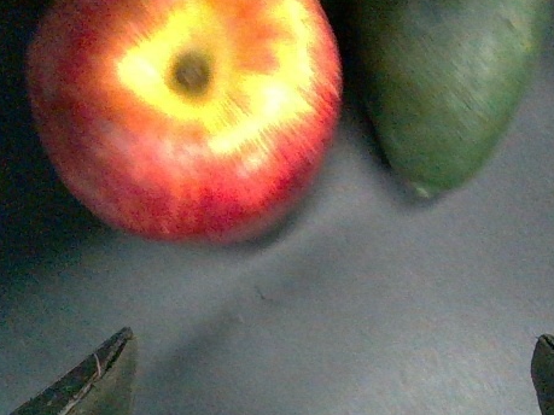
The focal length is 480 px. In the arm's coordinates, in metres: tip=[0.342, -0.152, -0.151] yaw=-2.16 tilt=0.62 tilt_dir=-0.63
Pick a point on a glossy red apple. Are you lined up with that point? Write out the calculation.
Glossy red apple: at (184, 89)
Spot straight below the gripper: (311, 326)
Error right in the image ≈ -0.032 m
Error up in the image ≈ 0.055 m
Image right, in the arm's axes = (cos(yaw), sin(yaw)) = (cos(-2.16), sin(-2.16)) = (-0.556, -0.831)
Image up, in the arm's axes = (-sin(yaw), cos(yaw)) = (0.831, -0.556)
Move = error right × image right + error up × image up = -0.032 × (-0.556, -0.831) + 0.055 × (0.831, -0.556) = (0.063, -0.004) m
New position = tip + move = (0.342, -0.152) + (0.063, -0.004) = (0.405, -0.156) m
Distance to move = √(0.063² + (-0.004)²) = 0.063 m
Lined up (within 0.02 m)? 0.063 ≥ 0.02, so no
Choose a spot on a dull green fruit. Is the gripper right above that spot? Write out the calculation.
Dull green fruit: at (450, 62)
Spot straight below the gripper: (311, 326)
Error right in the image ≈ 0.032 m
Error up in the image ≈ 0.071 m
Image right, in the arm's axes = (cos(yaw), sin(yaw)) = (cos(-2.16), sin(-2.16)) = (-0.556, -0.831)
Image up, in the arm's axes = (-sin(yaw), cos(yaw)) = (0.831, -0.556)
Move = error right × image right + error up × image up = 0.032 × (-0.556, -0.831) + 0.071 × (0.831, -0.556) = (0.041, -0.066) m
New position = tip + move = (0.342, -0.152) + (0.041, -0.066) = (0.383, -0.218) m
Distance to move = √(0.041² + (-0.066)²) = 0.078 m
Lined up (within 0.02 m)? 0.078 ≥ 0.02, so no
